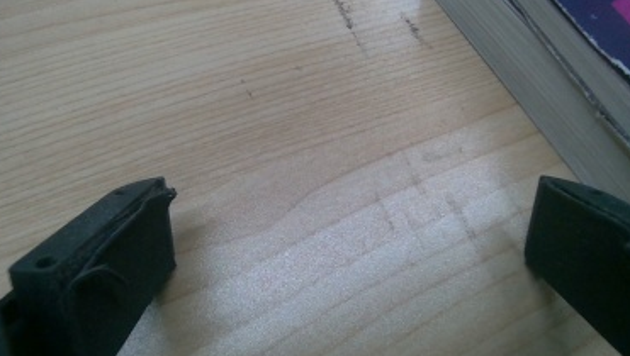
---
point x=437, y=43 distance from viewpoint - 12.9 centimeters
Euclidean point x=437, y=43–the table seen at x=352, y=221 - 7.3 centimeters
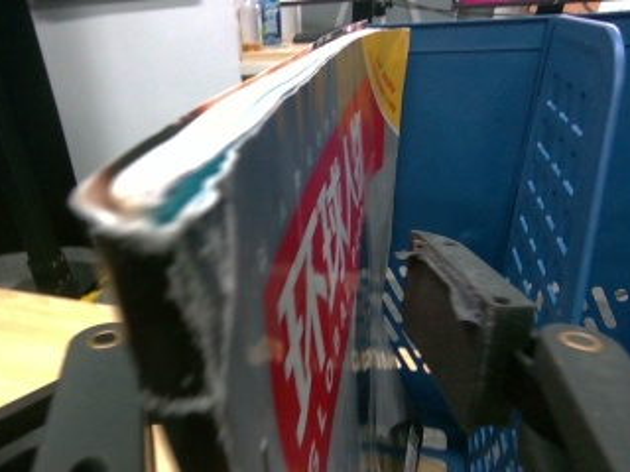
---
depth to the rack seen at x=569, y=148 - 15.8 centimeters
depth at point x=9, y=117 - 121.8 centimeters
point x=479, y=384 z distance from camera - 7.9 centimeters
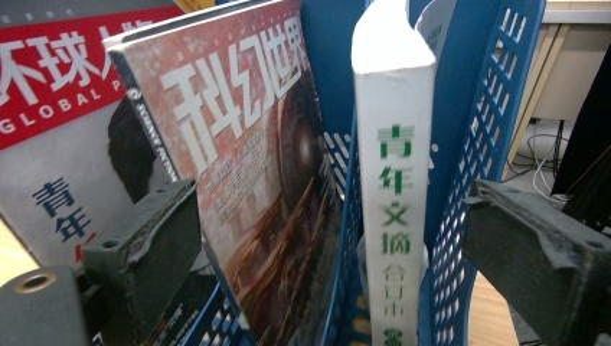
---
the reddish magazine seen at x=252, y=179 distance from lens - 16.7 centimeters
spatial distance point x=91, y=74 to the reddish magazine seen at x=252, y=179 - 11.7 centimeters
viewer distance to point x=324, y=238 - 28.5 centimeters
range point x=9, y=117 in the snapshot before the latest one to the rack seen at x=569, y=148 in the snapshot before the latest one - 151.1 centimeters
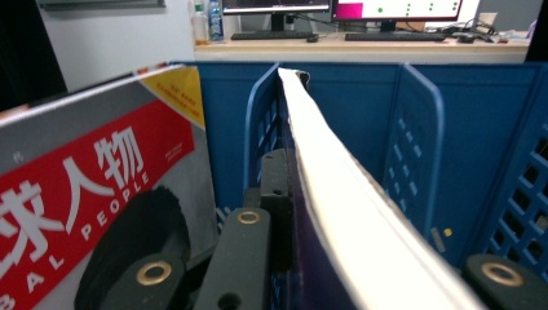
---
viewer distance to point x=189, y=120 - 21.2 centimeters
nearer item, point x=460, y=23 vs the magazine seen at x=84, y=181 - the magazine seen at x=84, y=181
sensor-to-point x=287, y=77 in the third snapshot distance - 21.2 centimeters
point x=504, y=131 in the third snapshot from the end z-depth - 21.6 centimeters
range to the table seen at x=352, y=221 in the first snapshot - 10.2 centimeters
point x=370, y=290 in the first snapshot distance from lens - 9.4 centimeters
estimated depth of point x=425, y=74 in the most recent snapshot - 18.3 centimeters
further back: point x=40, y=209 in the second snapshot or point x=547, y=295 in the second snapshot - point x=40, y=209 in the second snapshot
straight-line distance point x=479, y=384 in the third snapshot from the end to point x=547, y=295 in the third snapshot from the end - 9.5 centimeters
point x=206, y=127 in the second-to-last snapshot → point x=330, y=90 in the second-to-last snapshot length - 17.4 centimeters
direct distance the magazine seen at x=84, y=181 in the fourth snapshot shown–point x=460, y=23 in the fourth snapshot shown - 174.7 centimeters
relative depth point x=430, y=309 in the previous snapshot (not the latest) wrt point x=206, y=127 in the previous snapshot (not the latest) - 16.5 centimeters
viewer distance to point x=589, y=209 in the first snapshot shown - 7.0 centimeters
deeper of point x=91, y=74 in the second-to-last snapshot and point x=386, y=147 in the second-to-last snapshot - point x=91, y=74 in the second-to-last snapshot
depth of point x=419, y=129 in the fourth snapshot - 14.1 centimeters
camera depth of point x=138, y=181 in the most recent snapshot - 16.5 centimeters
